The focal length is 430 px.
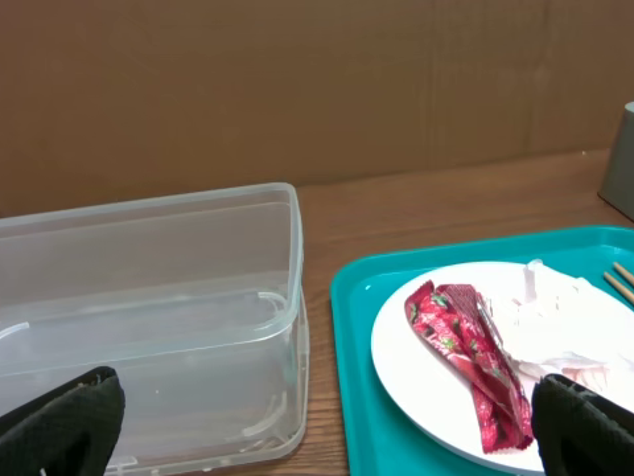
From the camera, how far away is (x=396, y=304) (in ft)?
1.094

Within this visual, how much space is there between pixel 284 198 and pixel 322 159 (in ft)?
0.869

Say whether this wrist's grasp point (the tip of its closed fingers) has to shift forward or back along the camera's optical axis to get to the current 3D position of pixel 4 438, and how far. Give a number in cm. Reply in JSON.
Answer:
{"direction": "back", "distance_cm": 3.1}

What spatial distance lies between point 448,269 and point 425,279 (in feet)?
0.075

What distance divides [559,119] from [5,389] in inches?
25.70

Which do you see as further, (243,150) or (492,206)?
(243,150)

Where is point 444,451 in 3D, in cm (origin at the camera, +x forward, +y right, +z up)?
(24.8, 7.5, -12.5)

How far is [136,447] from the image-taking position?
0.239 metres

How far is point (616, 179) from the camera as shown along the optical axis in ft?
1.469

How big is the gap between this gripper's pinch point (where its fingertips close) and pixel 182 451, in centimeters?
18.7

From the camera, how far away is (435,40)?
52.2cm

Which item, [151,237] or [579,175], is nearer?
[151,237]

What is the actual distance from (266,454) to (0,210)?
1.964 feet

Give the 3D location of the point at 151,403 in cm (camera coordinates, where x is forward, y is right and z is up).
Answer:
(22.0, -8.5, -8.5)

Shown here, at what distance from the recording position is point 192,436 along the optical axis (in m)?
0.237

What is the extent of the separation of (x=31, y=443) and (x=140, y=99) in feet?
1.818

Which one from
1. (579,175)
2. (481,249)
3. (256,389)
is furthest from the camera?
(579,175)

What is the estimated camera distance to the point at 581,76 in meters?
0.550

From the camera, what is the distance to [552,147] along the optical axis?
597mm

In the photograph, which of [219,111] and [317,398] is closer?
[317,398]

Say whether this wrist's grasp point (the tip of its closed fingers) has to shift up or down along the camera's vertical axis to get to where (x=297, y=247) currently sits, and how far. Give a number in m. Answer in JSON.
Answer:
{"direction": "up", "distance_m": 0.028}

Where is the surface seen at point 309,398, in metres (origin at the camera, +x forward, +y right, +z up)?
(0.295, -0.005, -0.110)

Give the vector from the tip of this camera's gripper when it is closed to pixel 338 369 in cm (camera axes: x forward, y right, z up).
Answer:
(20.1, 1.3, -5.7)

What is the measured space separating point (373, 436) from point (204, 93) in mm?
454

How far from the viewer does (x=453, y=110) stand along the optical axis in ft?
1.857

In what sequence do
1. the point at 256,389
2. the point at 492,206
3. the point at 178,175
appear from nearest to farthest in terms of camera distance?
the point at 256,389 < the point at 492,206 < the point at 178,175

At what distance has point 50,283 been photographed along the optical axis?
0.384 meters
